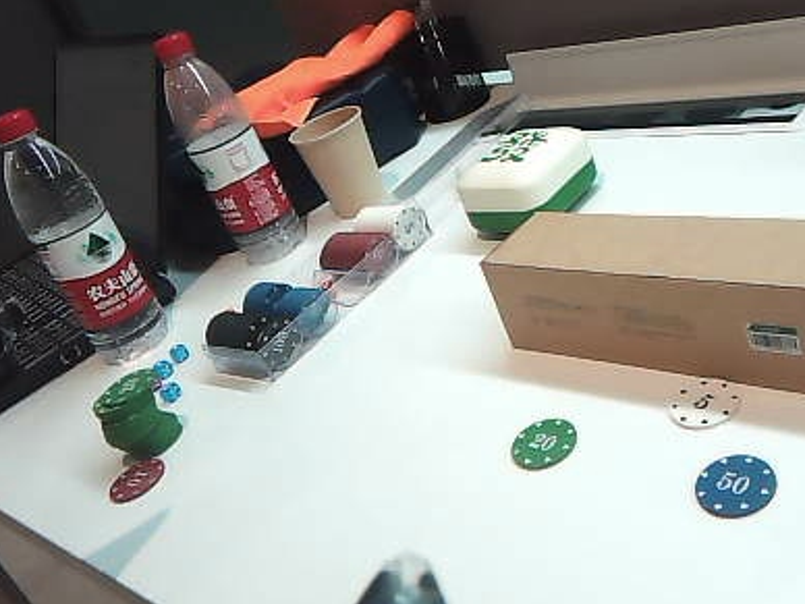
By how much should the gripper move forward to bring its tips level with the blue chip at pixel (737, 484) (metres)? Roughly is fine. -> approx. 0.25 m
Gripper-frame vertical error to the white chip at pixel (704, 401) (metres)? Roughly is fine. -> 0.27 m down
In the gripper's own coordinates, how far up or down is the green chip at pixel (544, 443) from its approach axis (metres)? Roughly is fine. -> 0.30 m down
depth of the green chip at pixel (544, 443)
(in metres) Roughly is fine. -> approx. 0.53 m
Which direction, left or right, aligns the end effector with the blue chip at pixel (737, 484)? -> right
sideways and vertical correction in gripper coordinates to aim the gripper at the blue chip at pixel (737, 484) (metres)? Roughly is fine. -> 0.12 m right; 0.27 m down
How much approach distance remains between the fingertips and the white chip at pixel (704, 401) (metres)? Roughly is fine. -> approx. 0.32 m
